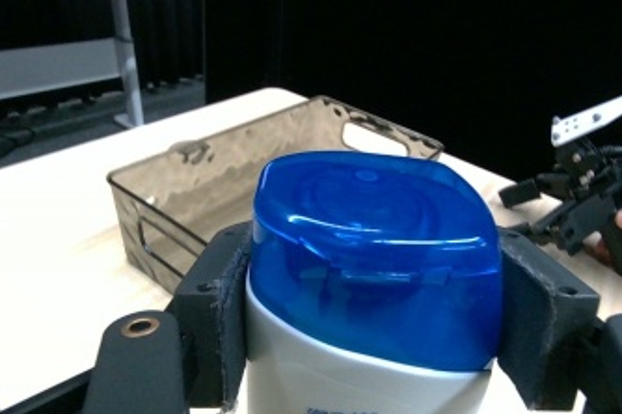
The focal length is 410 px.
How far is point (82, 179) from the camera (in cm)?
39.6
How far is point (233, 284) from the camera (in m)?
0.078
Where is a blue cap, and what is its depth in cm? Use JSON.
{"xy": [377, 265], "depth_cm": 7.0}
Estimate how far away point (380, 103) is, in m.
1.338
